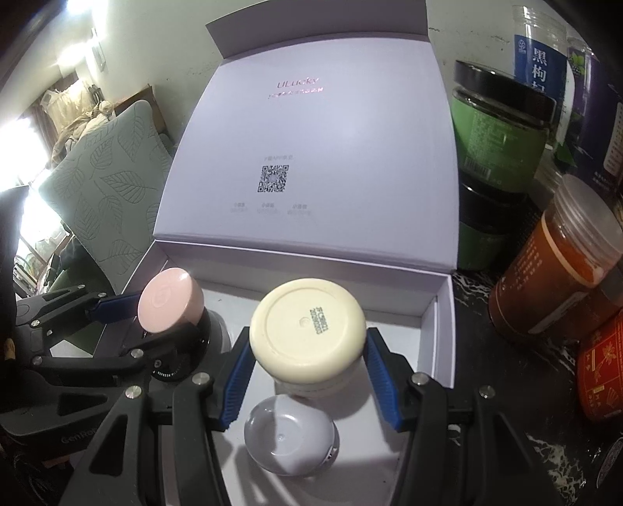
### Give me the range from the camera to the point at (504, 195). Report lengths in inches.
4.4 inches

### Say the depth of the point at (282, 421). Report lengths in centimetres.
10.3 centimetres

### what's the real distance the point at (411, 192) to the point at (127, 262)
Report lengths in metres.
0.743 metres

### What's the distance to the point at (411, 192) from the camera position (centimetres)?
11.9 centimetres

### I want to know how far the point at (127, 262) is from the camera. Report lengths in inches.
22.0 inches

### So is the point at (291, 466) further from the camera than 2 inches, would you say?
Yes

